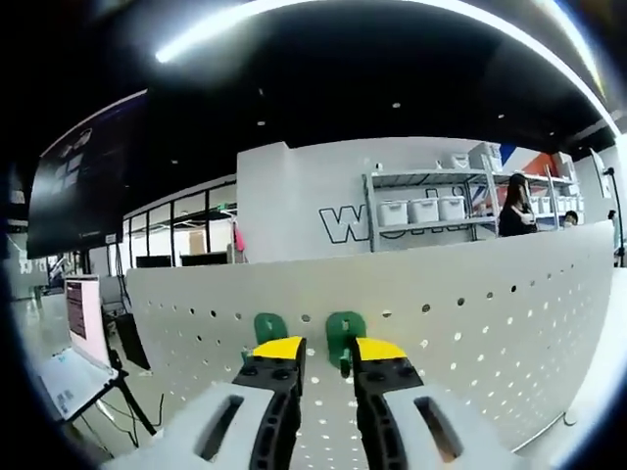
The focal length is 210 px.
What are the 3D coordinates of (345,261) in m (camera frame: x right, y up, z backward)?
(0.011, -0.013, -0.123)

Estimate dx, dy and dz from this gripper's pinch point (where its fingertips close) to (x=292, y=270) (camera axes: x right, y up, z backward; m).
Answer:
(-0.032, 0.037, -0.001)

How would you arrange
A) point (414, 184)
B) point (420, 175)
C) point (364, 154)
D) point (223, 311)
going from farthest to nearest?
point (364, 154) → point (414, 184) → point (420, 175) → point (223, 311)

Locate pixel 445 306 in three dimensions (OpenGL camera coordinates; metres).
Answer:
(0.076, -0.042, -0.113)

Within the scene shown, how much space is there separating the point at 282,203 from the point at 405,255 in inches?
104.30

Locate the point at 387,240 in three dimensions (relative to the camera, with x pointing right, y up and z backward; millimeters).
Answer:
(775, 7, -2546)

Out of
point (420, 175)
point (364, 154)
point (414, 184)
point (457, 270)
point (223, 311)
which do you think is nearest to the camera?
point (457, 270)

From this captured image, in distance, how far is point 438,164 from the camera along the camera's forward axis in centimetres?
195.8

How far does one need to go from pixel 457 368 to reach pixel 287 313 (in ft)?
0.43

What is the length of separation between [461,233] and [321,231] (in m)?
1.96

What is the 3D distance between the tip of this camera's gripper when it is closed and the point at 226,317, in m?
0.09

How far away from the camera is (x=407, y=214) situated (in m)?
2.05

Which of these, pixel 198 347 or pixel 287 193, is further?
pixel 287 193

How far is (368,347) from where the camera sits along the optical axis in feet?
0.32

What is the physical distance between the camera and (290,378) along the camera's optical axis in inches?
2.42

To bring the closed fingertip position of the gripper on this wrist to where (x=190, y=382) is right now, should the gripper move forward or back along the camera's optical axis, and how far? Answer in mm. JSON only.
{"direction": "forward", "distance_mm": 21}

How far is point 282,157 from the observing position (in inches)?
105.48

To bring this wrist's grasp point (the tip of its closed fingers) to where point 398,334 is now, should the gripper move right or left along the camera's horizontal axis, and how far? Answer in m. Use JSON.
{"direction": "right", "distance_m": 0.035}

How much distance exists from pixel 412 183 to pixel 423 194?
0.26 metres

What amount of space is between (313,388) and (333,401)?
0.02 meters

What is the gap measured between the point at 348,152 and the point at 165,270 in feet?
9.31

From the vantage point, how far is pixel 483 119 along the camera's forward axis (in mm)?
1932

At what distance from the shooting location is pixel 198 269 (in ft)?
0.46

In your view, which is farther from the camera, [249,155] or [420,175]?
[249,155]

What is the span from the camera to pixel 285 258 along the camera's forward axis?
8.658 feet

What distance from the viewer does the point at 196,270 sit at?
14.2cm
